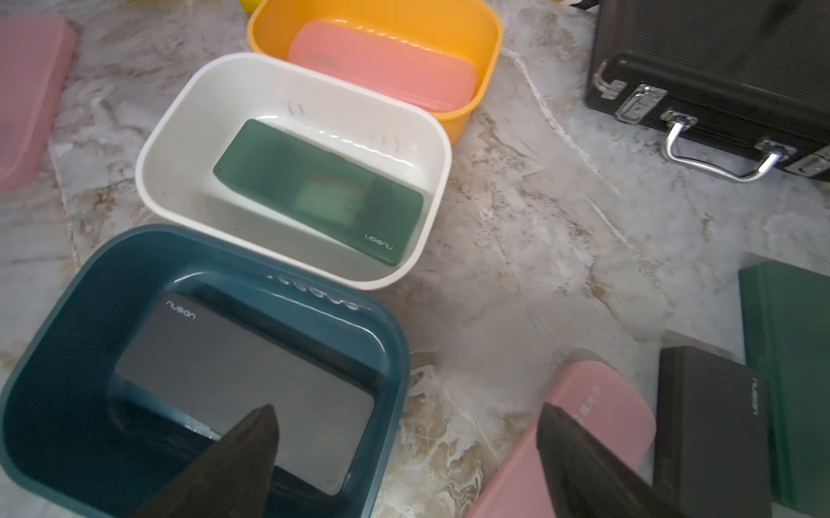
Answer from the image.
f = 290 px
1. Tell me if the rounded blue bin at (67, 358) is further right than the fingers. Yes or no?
No
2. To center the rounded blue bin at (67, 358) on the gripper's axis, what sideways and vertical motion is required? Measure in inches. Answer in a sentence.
The sideways and vertical offset from the gripper's axis to the rounded blue bin at (67, 358) is 9.6 inches left and 2.6 inches down.
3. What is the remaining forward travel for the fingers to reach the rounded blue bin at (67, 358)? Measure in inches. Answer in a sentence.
The axial distance from the jaws to the rounded blue bin at (67, 358) is 3.6 inches.
